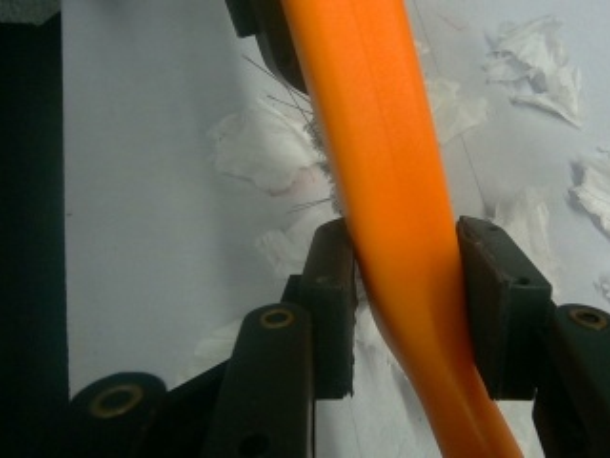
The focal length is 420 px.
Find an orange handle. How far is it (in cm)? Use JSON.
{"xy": [351, 35], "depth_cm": 7.8}
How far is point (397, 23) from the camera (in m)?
0.08
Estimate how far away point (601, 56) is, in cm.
26.9
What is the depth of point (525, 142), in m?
0.24
